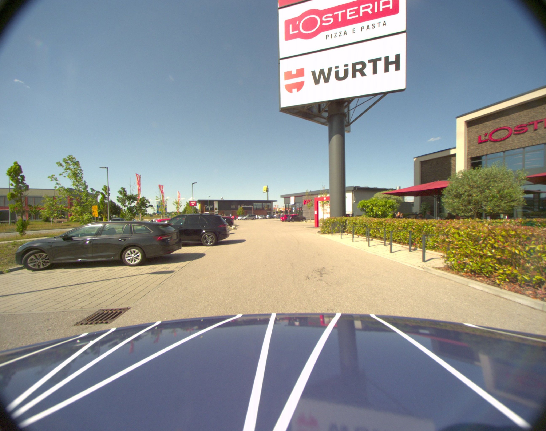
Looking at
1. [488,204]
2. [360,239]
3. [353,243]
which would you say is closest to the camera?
[488,204]

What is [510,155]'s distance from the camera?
14.5 meters

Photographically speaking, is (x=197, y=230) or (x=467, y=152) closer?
(x=197, y=230)

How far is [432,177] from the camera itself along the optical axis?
61.7 feet

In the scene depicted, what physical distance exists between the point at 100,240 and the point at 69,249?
0.87 m

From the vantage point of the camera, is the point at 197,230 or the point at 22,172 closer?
the point at 197,230

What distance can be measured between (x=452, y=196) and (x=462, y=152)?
1492 centimetres

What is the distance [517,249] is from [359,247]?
18.8ft

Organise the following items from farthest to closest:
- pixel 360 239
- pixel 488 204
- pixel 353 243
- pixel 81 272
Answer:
pixel 360 239
pixel 353 243
pixel 81 272
pixel 488 204

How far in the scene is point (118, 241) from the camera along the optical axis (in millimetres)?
6011

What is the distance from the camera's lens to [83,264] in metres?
5.90

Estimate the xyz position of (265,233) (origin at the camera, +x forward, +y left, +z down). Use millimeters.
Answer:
(17778, 752, 1441)

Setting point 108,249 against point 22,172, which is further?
point 22,172

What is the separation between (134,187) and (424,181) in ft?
92.7

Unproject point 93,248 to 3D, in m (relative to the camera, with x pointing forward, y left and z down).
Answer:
(5.90, 5.54, 0.95)

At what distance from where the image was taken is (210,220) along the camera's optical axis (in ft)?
37.9

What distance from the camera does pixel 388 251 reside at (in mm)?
7686

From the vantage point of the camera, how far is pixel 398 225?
27.0ft

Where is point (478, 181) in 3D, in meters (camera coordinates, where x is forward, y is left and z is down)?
(5.68, -6.05, -1.07)

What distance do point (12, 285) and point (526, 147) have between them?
27007mm

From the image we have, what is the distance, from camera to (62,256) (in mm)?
5789

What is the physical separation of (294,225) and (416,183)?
597 inches

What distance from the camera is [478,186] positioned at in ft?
18.5
